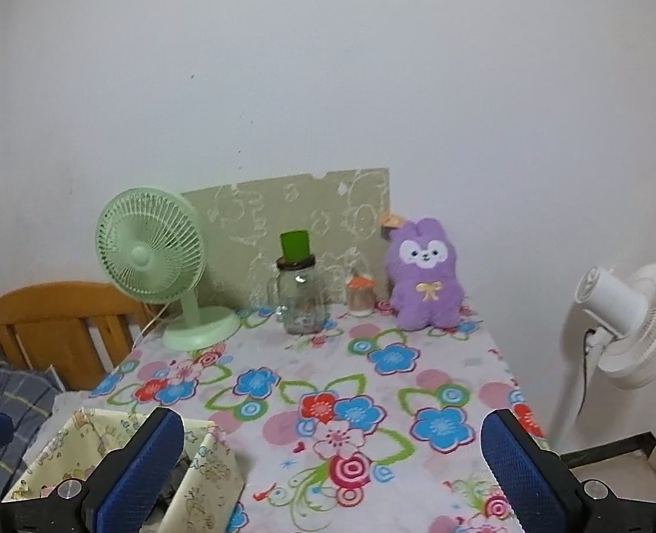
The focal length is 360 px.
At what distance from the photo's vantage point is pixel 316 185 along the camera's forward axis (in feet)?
2.358

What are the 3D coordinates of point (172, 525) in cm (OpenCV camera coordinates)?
(-11.7, 18.5, 19.6)

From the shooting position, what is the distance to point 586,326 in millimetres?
746

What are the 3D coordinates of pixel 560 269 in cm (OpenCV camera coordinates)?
(54.0, -0.8, 71.4)

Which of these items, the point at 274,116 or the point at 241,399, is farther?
the point at 274,116

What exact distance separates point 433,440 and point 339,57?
2.223 ft

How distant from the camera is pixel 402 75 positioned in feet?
2.074

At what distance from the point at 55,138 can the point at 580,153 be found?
127.5 cm

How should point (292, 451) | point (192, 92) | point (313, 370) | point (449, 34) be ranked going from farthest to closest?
point (192, 92) → point (449, 34) → point (313, 370) → point (292, 451)

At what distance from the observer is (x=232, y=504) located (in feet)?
0.971

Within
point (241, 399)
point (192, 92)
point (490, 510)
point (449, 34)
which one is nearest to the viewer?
point (490, 510)

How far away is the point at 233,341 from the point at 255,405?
0.212 metres

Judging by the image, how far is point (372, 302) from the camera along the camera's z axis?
710mm

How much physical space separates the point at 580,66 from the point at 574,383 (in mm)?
820

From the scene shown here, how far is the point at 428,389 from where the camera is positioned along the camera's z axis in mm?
463

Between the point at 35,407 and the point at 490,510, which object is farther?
the point at 35,407

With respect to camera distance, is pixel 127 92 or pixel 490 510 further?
pixel 127 92

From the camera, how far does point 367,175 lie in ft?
2.307

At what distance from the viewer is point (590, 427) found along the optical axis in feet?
2.806

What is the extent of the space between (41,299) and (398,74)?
1.110 metres

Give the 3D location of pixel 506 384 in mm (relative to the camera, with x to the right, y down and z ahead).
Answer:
(255, 161, 447)

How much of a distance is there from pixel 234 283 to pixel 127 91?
1.752 feet

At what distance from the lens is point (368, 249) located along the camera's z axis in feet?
2.459
